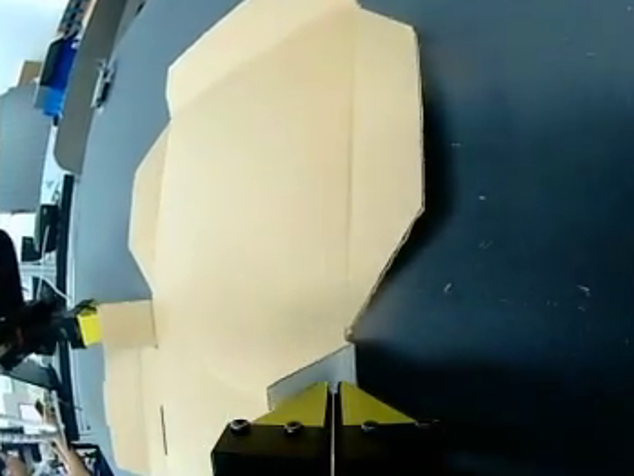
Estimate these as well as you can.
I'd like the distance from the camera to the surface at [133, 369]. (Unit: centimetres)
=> 30.0 centimetres
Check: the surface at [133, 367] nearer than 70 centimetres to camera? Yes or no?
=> Yes
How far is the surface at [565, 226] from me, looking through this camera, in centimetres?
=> 8.3 centimetres
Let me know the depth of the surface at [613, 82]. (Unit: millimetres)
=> 73 millimetres
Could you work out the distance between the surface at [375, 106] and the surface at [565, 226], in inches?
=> 3.0 inches
